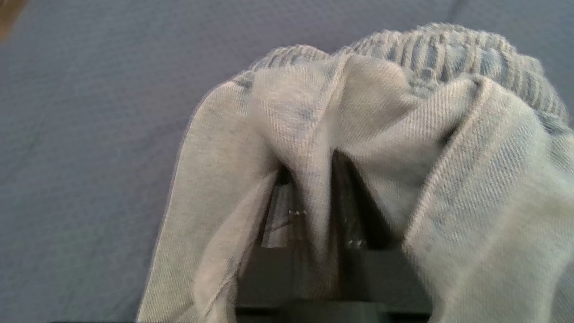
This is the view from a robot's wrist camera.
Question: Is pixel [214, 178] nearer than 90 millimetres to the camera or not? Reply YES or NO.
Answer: NO

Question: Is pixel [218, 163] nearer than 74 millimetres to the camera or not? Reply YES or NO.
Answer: NO

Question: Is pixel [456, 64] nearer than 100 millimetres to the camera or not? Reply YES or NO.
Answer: NO

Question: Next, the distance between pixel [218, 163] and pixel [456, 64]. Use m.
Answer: 0.128 metres

